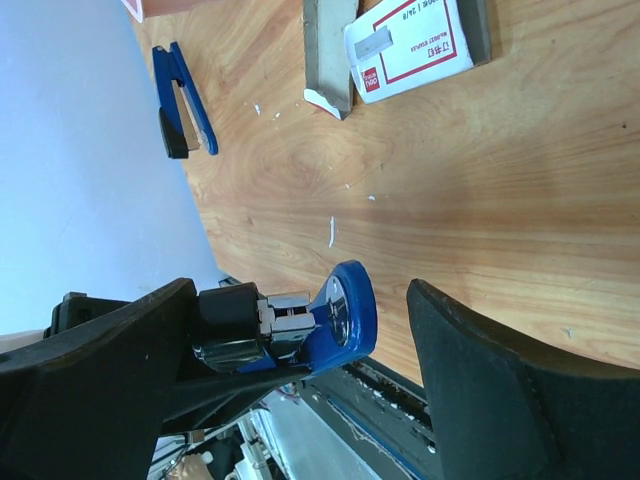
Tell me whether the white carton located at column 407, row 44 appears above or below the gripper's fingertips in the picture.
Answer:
above
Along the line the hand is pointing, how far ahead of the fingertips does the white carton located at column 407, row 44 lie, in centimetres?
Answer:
8.3
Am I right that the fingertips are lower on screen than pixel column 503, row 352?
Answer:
nope
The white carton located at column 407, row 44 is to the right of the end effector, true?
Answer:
yep
